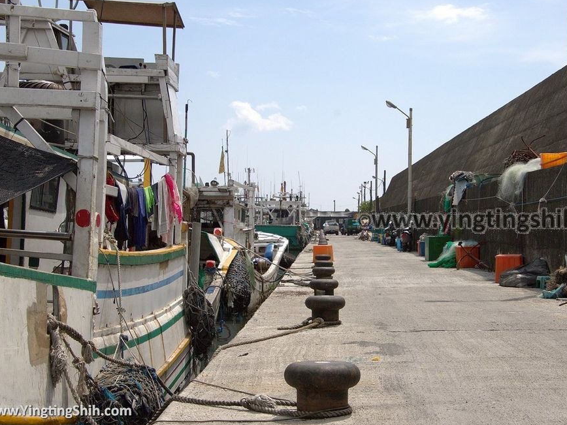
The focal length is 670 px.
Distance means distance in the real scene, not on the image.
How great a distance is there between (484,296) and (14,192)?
32.1ft

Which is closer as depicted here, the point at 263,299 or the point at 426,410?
the point at 426,410

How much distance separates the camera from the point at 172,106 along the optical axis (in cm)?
1095

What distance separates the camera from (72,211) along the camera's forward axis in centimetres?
655

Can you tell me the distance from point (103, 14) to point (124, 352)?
695 centimetres

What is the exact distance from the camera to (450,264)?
20297 millimetres

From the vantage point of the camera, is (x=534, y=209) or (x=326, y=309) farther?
(x=534, y=209)

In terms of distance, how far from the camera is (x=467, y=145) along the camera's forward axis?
153 ft

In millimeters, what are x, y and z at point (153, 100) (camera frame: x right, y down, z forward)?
(-2207, -1902, 11528)

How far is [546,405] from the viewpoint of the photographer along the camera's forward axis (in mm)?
5248

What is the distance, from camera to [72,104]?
6155 millimetres

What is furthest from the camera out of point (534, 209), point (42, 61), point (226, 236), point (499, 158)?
point (499, 158)

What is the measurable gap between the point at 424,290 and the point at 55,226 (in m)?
8.30

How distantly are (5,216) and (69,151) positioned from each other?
6.26 ft

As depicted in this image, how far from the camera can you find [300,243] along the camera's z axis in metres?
41.0

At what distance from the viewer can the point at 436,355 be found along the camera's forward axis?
736cm

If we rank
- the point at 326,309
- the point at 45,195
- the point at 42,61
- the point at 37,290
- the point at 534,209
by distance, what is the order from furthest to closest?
the point at 534,209 > the point at 326,309 > the point at 45,195 > the point at 42,61 > the point at 37,290

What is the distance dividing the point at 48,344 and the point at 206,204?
52.5ft

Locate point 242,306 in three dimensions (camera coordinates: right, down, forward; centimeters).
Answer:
(-91, 210, 1500)

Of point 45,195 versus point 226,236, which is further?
point 226,236

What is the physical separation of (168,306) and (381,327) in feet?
10.4

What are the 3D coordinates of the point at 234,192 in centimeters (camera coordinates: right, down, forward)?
(-155, -65, 2152)

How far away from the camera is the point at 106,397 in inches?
230
